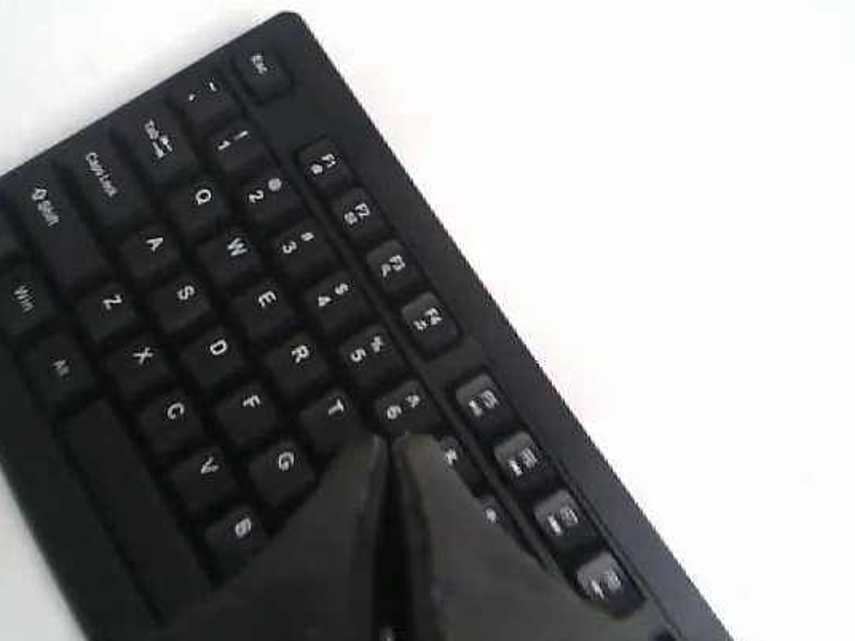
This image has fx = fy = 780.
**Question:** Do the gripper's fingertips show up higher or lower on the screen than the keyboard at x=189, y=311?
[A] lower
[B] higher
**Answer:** A

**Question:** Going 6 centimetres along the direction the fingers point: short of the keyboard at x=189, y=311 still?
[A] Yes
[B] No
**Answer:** A

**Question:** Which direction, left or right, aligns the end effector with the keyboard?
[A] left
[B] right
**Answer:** A

